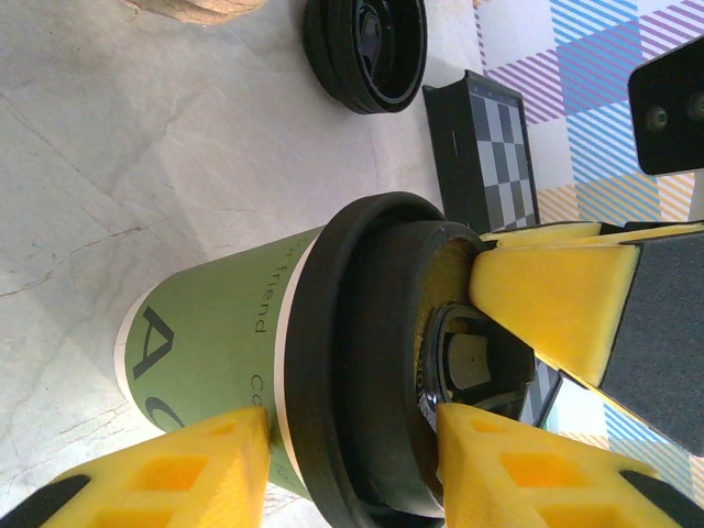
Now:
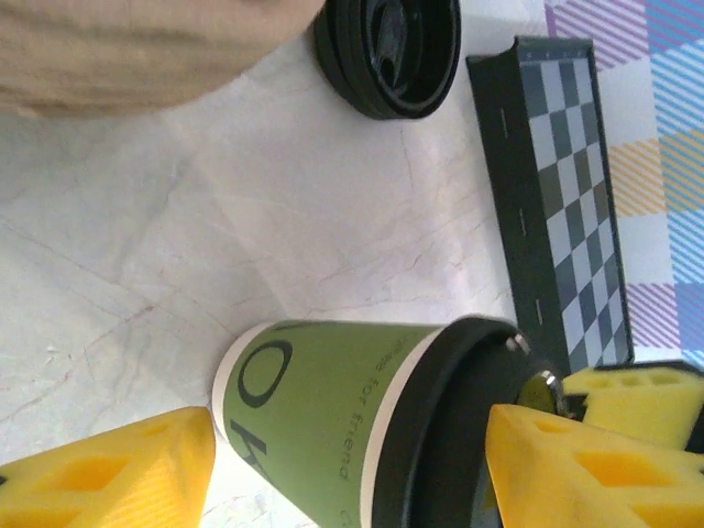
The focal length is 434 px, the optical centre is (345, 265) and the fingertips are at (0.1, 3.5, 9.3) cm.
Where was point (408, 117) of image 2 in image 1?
[383, 108]
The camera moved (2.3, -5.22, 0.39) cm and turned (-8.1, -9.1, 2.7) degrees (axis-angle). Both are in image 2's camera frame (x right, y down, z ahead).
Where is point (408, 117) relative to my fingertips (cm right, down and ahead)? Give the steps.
Same point in image 1: (383, 108)
Lens distortion: small
With the camera's turn undone = (383, 108) rotated by (8.1, 9.1, -2.7) degrees = (449, 25)
Shift in y = 25 - 117 = -92 px
Pixels from centre = 25 - 265 = -240 px
Depth = (focal length * move down - pixels from centre * move ahead) / shift = (434 * (-5.22) - (-240) * 0.39) / (-92) = (-2265.48 - (-93.6)) / (-92) = -2171.88 / (-92) = 23.6 cm
Right of the camera = (x - centre x) * depth / focal length = (408 - 345) * 23.6 / 434 = 3.4 cm
Down from the camera = (y - centre y) * depth / focal length = (117 - 265) * 23.6 / 434 = -8.0 cm
From the fingertips = (right, down, depth) - fingertips = (3.4, -8.0, 23.6) - (0.1, 3.5, 9.3) = (3.3, -11.5, 14.3) cm
Between the fingers? no
